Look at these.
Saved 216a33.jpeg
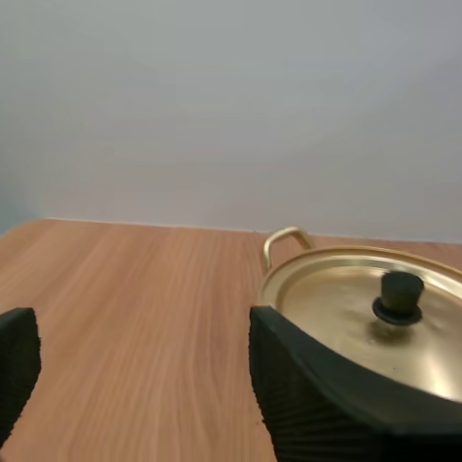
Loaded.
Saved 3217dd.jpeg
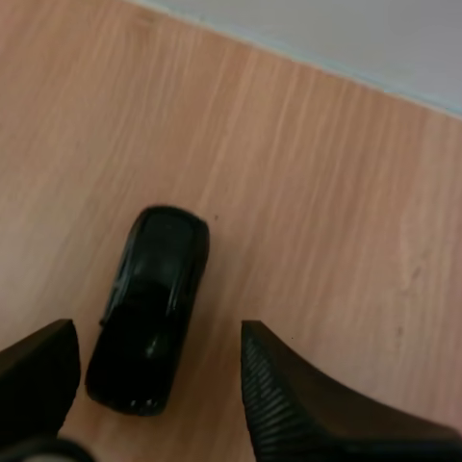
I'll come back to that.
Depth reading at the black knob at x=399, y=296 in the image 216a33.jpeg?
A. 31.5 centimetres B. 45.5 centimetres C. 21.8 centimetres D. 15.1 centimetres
C
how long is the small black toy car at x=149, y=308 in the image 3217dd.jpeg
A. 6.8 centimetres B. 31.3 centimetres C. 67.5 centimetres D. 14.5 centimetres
A
